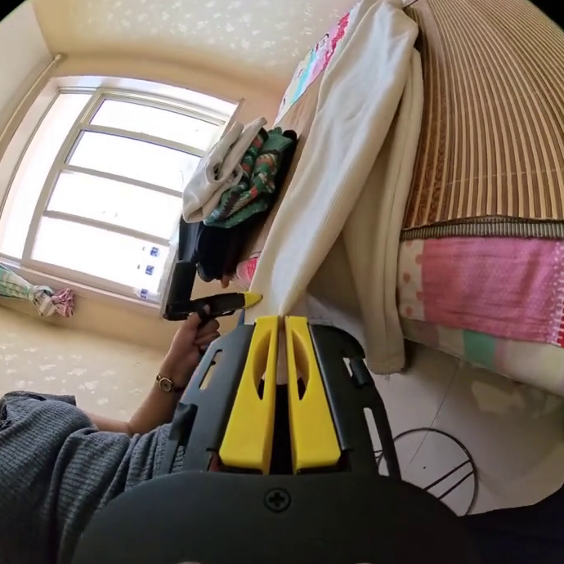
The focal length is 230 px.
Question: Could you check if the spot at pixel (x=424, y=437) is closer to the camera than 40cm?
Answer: no

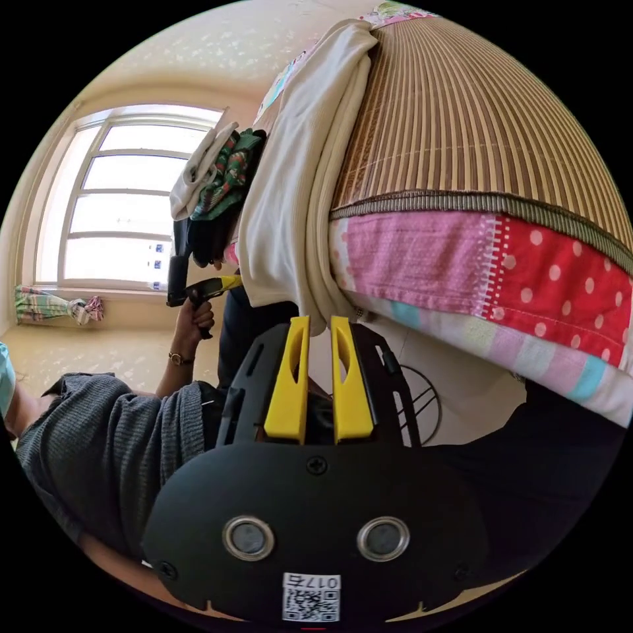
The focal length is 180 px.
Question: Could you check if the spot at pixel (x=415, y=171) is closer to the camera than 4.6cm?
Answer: no

